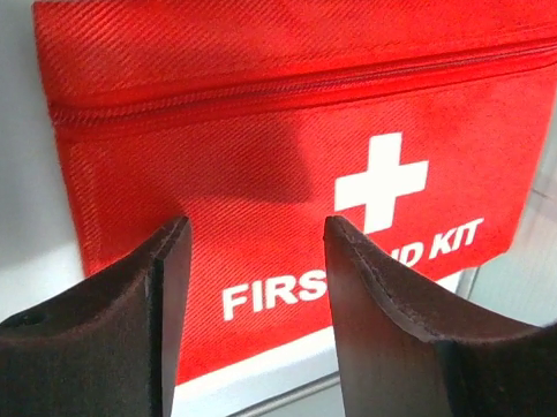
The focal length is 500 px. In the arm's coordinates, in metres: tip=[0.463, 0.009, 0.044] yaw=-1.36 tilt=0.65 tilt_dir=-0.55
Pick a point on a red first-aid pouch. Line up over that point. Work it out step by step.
Red first-aid pouch: at (307, 120)
Going straight down, the gripper lands at: (249, 217)
Gap right in the picture ≈ 0.018 m
Gap up in the picture ≈ 0.029 m
Picture right, in the arm's axes = (cos(yaw), sin(yaw)) = (cos(-1.36), sin(-1.36)) = (0.209, -0.978)
Picture up, in the arm's axes = (-sin(yaw), cos(yaw)) = (0.978, 0.209)
Move = gap right × picture right + gap up × picture up = 0.018 × (0.209, -0.978) + 0.029 × (0.978, 0.209) = (0.032, -0.012) m
Target = tip + move = (0.463, 0.009) + (0.032, -0.012) = (0.495, -0.003) m
Length of the move = √(0.032² + (-0.012)²) = 0.034 m
Lined up before the move (within 0.02 m)? 0.034 ≥ 0.02, so no
